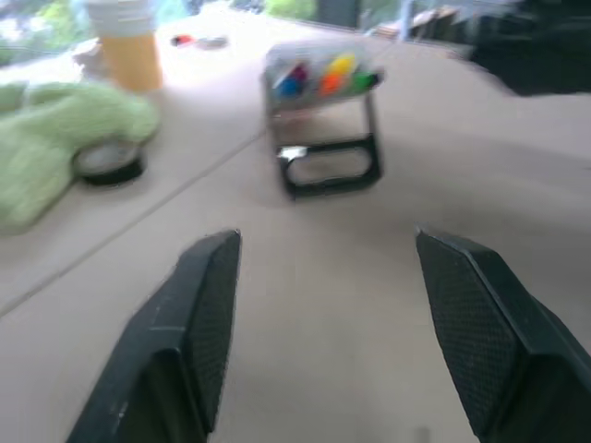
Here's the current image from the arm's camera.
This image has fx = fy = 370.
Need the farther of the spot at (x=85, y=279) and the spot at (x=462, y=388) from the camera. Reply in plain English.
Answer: Between the spot at (x=85, y=279) and the spot at (x=462, y=388), the more distant from the lens is the spot at (x=85, y=279).
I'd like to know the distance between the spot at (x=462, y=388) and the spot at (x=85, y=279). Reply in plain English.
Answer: Measured in 3D, the distance from the spot at (x=462, y=388) to the spot at (x=85, y=279) is 20.9cm.
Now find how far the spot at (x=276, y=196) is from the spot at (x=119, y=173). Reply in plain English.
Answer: As the crow flies, the spot at (x=119, y=173) to the spot at (x=276, y=196) is 12.3cm.
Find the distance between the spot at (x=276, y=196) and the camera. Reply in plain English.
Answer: The camera is separated from the spot at (x=276, y=196) by 27.1cm.
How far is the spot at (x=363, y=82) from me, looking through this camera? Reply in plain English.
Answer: In this image, the depth of the spot at (x=363, y=82) is roughly 24.4cm.
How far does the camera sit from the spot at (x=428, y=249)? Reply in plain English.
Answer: The spot at (x=428, y=249) has a depth from the camera of 9.5cm.
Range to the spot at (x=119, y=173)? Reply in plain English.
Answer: The photo places the spot at (x=119, y=173) at a depth of 27.9cm.
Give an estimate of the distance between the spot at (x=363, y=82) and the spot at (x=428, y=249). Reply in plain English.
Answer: Measured in 3D, the distance from the spot at (x=363, y=82) to the spot at (x=428, y=249) is 18.1cm.
